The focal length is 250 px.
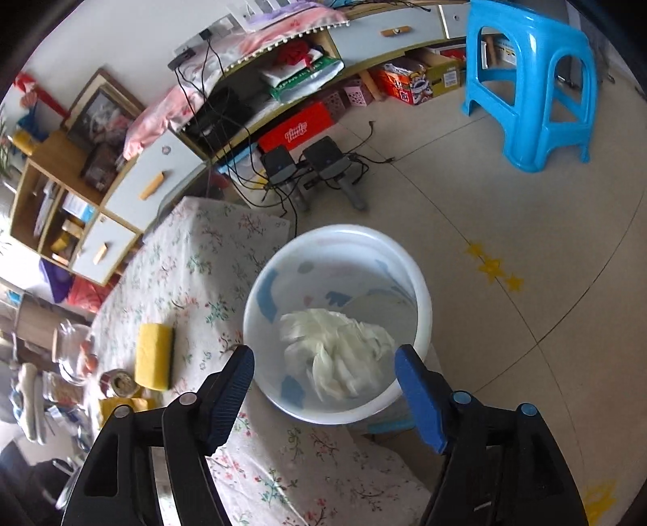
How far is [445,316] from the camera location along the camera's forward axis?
455 mm

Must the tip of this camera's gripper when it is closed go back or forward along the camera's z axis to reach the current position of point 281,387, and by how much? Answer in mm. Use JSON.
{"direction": "forward", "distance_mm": 97}

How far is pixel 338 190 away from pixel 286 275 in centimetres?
47.7

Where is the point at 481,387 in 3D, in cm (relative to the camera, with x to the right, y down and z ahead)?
(29.8, 19.5, 37.7)

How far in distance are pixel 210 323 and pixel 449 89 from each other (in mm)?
1074

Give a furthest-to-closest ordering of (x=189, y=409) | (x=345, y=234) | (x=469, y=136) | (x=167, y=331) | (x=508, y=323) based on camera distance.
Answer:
(x=469, y=136) → (x=508, y=323) → (x=167, y=331) → (x=345, y=234) → (x=189, y=409)

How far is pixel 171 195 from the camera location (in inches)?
23.79

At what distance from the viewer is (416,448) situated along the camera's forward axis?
0.39 m

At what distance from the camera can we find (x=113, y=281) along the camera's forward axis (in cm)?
93.1

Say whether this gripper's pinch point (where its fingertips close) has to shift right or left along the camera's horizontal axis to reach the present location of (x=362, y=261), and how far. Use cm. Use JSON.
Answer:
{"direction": "right", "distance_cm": 4.3}

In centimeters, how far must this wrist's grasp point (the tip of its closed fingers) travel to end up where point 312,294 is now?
20.8

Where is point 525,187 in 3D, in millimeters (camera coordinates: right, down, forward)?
(519, -252, 453)

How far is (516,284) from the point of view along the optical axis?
1.339ft

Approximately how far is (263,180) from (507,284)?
80.9cm

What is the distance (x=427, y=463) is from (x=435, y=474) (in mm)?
34

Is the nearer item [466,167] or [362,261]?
[362,261]

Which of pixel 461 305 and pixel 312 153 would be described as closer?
pixel 461 305

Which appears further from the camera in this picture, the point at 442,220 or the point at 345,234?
the point at 442,220

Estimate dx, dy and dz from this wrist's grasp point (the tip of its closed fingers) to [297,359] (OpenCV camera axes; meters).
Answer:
(-0.029, 0.041, 0.119)

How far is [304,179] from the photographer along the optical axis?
676 mm

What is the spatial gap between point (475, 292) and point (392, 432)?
32.7 cm

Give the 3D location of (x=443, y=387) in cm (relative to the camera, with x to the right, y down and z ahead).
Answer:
(4.4, 3.8, 8.0)

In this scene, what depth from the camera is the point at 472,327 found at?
0.42 meters

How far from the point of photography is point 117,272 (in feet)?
2.72

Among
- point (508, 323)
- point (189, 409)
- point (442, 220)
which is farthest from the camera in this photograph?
point (442, 220)

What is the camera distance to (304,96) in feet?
2.01

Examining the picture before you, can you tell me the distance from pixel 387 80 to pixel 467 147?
1.390 ft
